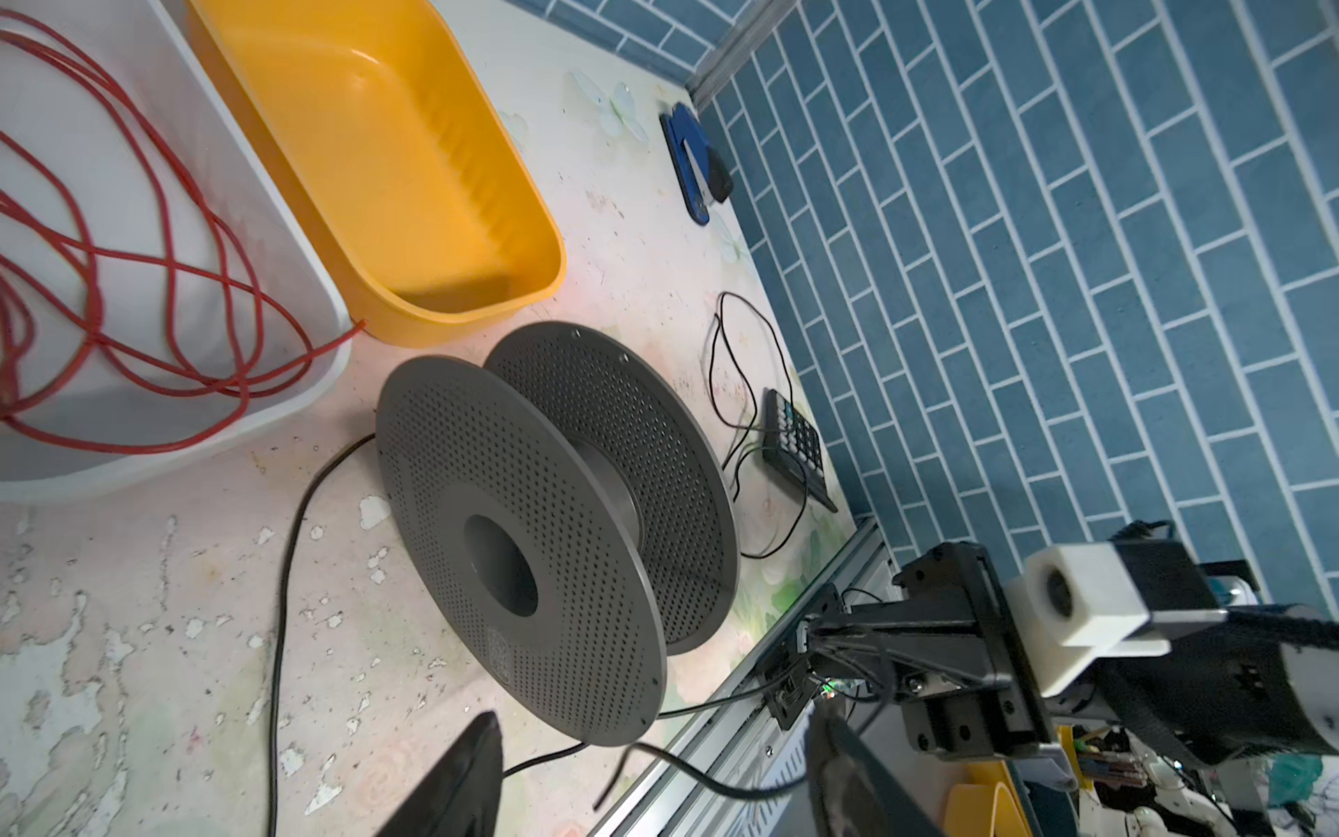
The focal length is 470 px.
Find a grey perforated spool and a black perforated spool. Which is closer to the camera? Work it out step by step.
Grey perforated spool: pixel (476, 457), depth ≈ 21.1 cm
Black perforated spool: pixel (611, 405), depth ≈ 27.1 cm
Compare the depths: 21.1 < 27.1
Closer: grey perforated spool
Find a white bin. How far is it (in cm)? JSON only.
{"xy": [104, 402], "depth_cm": 22.7}
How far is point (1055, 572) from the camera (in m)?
0.198
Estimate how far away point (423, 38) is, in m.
0.359
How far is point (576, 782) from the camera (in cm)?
33.6
